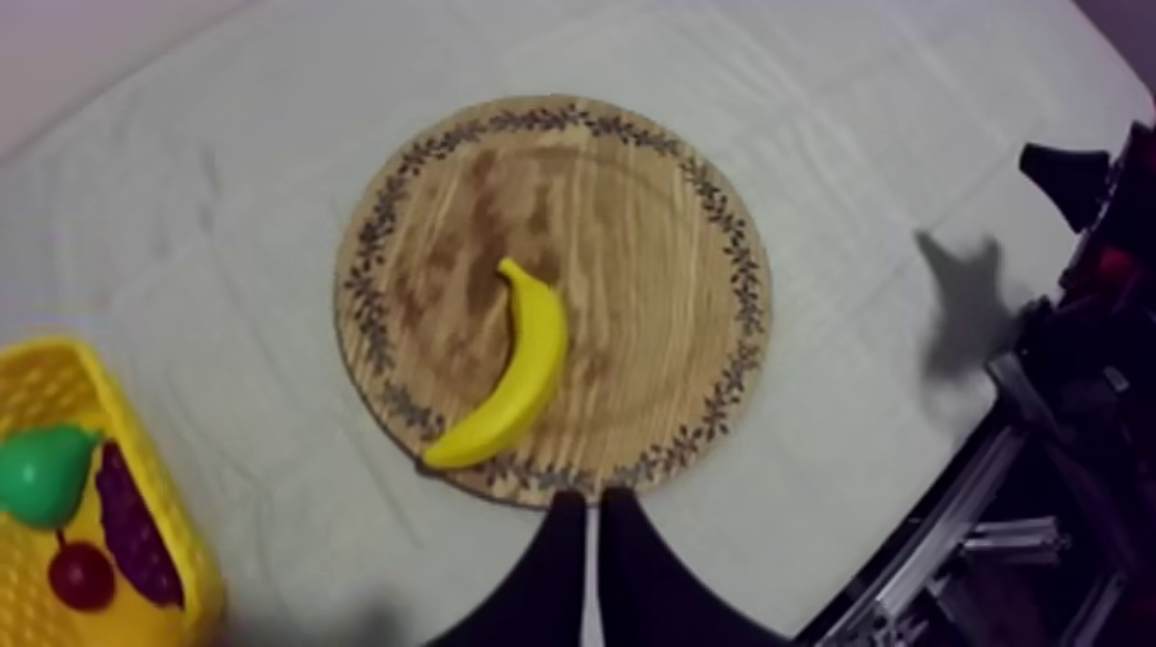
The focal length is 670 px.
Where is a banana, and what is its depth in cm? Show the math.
Position in the image: (515, 362)
Endpoints: (471, 466), (545, 282)
Span in pixels = √((545 − 471)² + (466 − 282)²) = 198 px
Real span ≈ 13.5 cm
Distance = focal length × real span ÷ span in pixels = 670 × 13.5 ÷ 198 = 45.7 cm
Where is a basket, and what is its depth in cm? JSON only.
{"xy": [54, 370], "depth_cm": 34.0}
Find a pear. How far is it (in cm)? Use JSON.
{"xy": [42, 475], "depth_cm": 33.0}
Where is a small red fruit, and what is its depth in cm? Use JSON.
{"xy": [81, 577], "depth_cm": 33.8}
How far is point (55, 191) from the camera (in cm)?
46.1
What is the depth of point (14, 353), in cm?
32.0
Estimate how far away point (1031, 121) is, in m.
0.617
